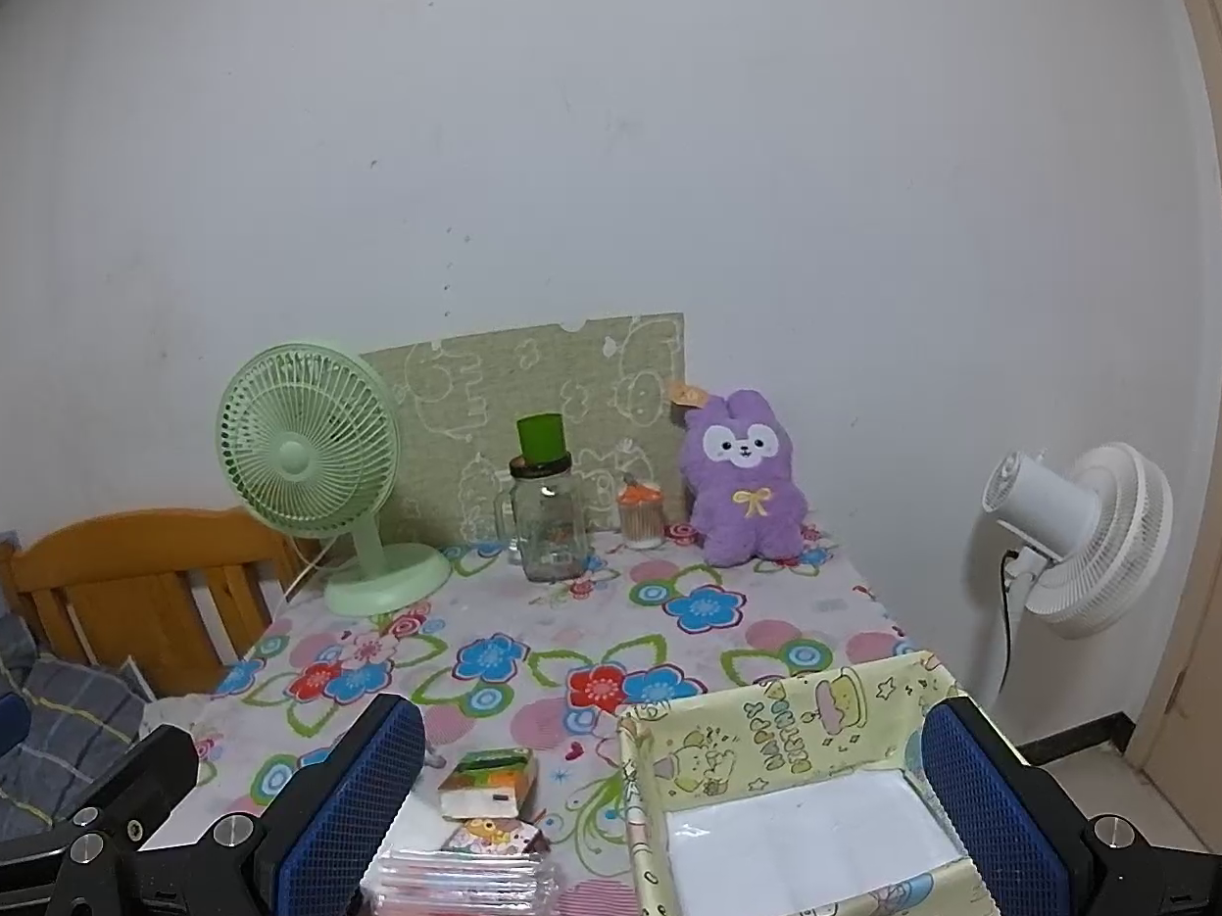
Out of the purple plush rabbit and the tissue pack, the one further from the camera is the purple plush rabbit.
The purple plush rabbit is roughly 0.13 m across.
Between the yellow patterned box and the white fan, the lens is nearest to the yellow patterned box.
